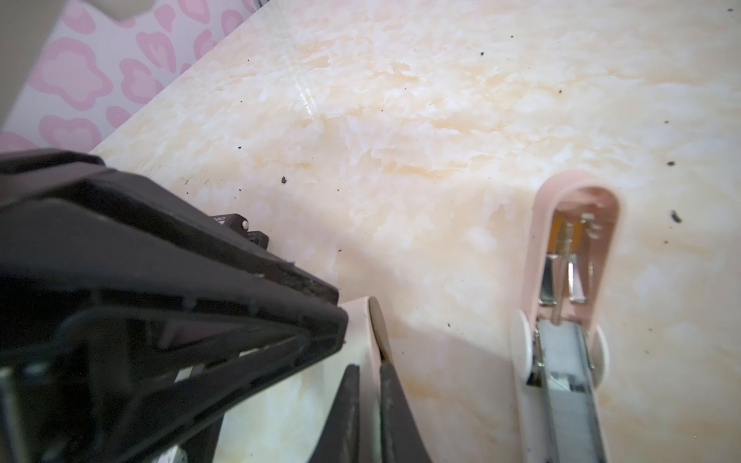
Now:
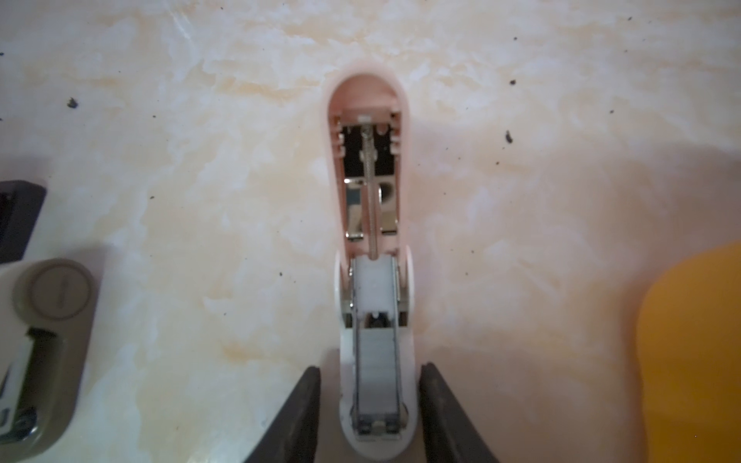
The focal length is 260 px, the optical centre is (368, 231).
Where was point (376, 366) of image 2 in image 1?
[573, 427]
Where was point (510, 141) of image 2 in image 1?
[678, 221]
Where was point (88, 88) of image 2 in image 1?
[293, 169]
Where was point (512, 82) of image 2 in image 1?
[670, 163]
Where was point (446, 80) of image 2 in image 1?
[593, 162]
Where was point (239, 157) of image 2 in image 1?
[404, 223]
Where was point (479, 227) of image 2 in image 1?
[654, 306]
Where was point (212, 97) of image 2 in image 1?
[379, 176]
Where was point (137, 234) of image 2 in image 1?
[330, 277]
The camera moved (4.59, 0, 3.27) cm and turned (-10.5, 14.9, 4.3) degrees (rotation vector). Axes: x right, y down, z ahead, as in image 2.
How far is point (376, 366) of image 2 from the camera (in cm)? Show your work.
In image 1: (573, 427)
Lens distortion: small, but non-square pixels can throw off triangulation
Estimated depth ≈ 8.3 cm
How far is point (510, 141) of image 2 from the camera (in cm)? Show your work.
In image 1: (678, 221)
Lens distortion: small
With the camera's turn undone = (678, 221) rotated by (10.5, -14.9, -4.3) degrees = (554, 163)
Parallax in x = 554 - 510 = 44 px
Pixels from centre = 554 - 368 = 186 px
Depth = (focal length × move right - pixels from centre × move ahead) / parallax = (260 × 4.59 - 186 × 3.27) / 44 = (1193.4 - 608.22) / 44 = 585.18 / 44 = 13.3 cm
